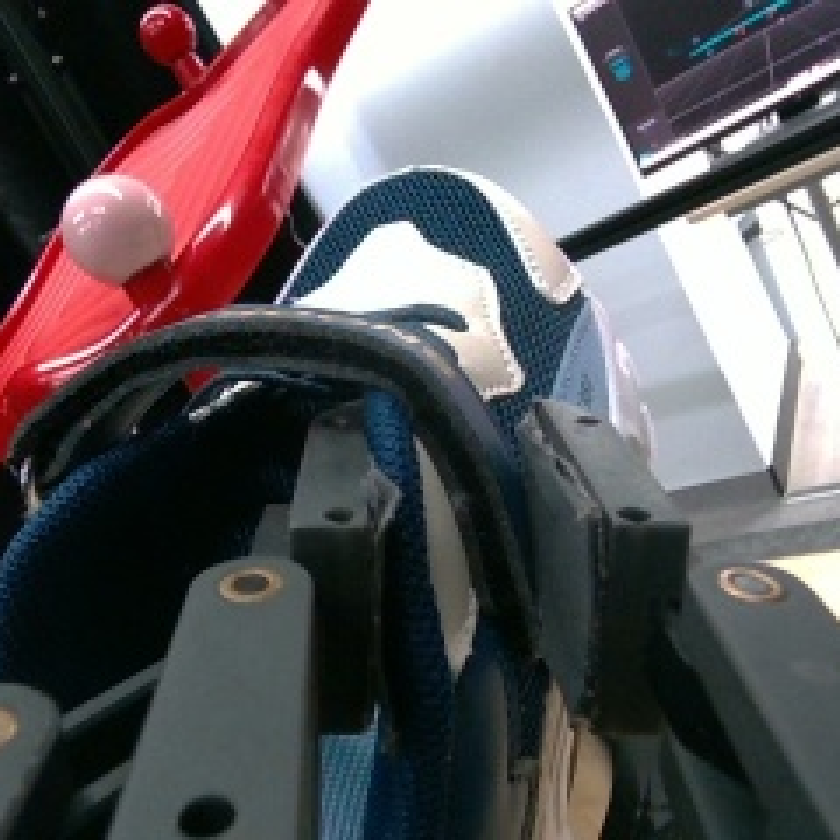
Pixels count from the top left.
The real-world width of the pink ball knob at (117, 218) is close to 29 mm.
